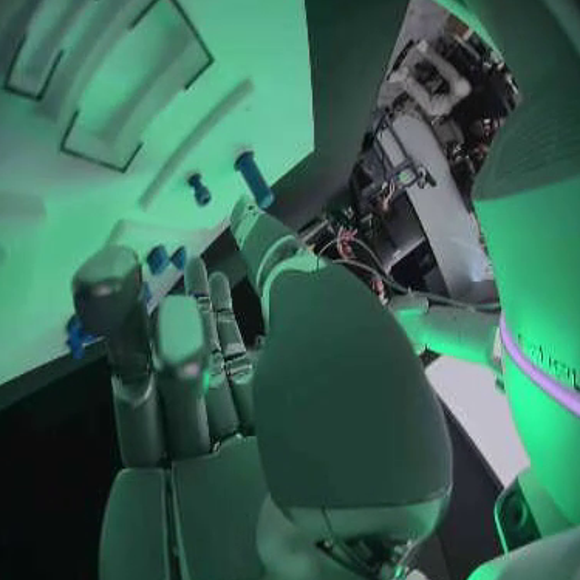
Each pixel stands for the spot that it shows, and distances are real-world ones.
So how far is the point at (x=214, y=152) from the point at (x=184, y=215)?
0.068 m.
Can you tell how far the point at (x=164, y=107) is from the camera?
0.079 m.
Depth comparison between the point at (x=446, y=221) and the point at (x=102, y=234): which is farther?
The point at (x=446, y=221).
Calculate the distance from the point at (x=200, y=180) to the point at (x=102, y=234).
0.086 m.
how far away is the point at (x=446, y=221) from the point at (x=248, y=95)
3.303 m.
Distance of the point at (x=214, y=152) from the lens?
0.146 m.
